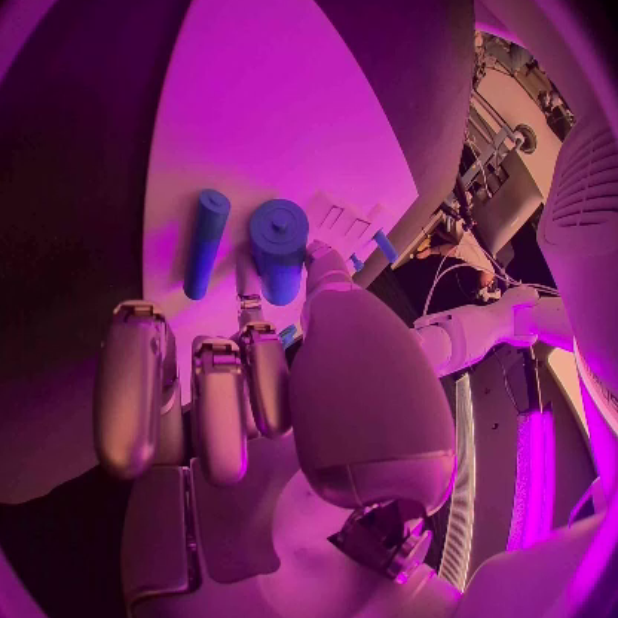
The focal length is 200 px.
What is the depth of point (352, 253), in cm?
26.5
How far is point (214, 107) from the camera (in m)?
0.05
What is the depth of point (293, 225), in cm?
10.8
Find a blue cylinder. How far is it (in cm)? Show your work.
Pixel: (205, 244)
Endpoints: (196, 300), (216, 191)
Size in pixels = √((216 - 196)² + (300 - 191)²) = 111 px
Physical size ≈ 4.9 cm
Depth = focal length · physical size / size in pixels = 200 · 4.9 / 111 = 8.8 cm
